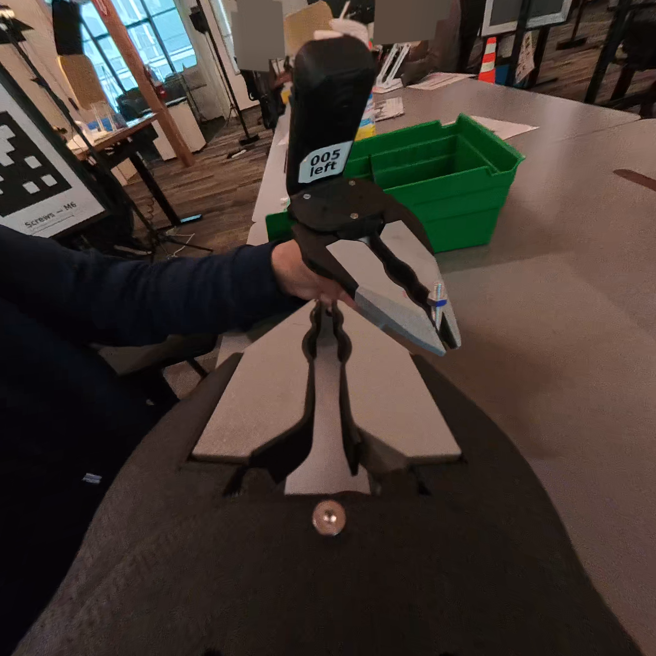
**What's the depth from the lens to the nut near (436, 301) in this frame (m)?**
0.161 m.

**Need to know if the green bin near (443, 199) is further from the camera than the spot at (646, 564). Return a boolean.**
True

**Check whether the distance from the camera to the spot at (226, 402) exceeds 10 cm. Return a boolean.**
False

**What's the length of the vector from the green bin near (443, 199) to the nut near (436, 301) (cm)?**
20.4 cm.

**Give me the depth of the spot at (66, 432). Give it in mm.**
271 mm.

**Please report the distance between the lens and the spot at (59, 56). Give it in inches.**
58.7 in.

